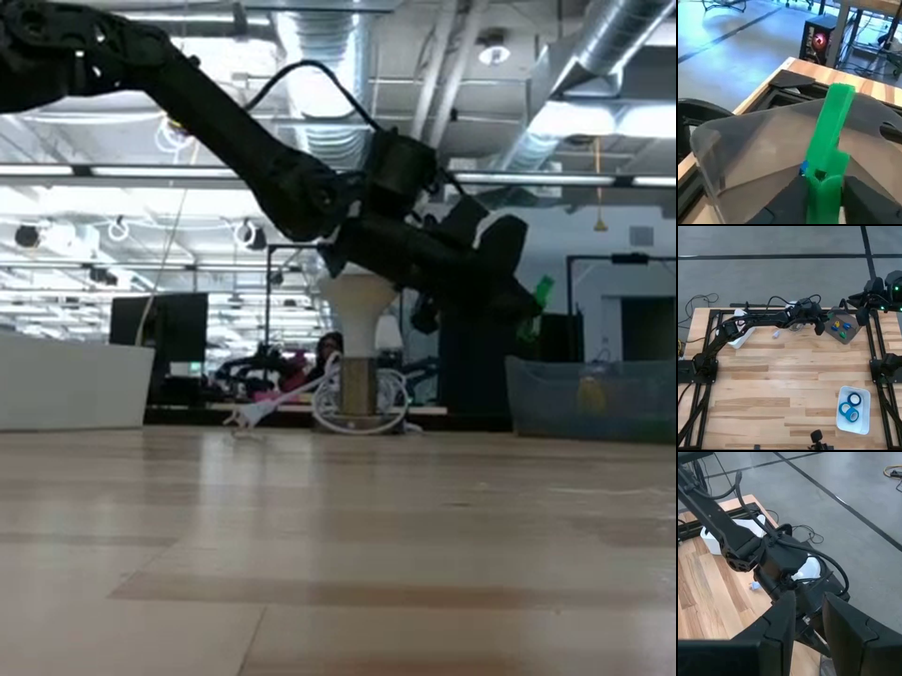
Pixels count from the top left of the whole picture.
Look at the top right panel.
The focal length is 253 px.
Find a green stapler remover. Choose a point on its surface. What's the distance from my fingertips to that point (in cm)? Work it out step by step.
Where the fingertips would meet: at (826, 186), depth ≈ 11.0 cm
Green stapler remover: at (826, 175), depth ≈ 10.2 cm
Forward = object depth − fingertip depth = 10.2 − 11.0 = -0.8 cm
Right of the fingertips ≈ -0.1 cm
Down from the fingertips ≈ -0.6 cm
Total distance = √(forward² + right² + down²) = √((-0.8)² + (-0.1)² + (-0.6)²) = 1.0 cm
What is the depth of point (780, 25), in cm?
342.8
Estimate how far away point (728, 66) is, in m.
2.267
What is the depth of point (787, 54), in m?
2.687
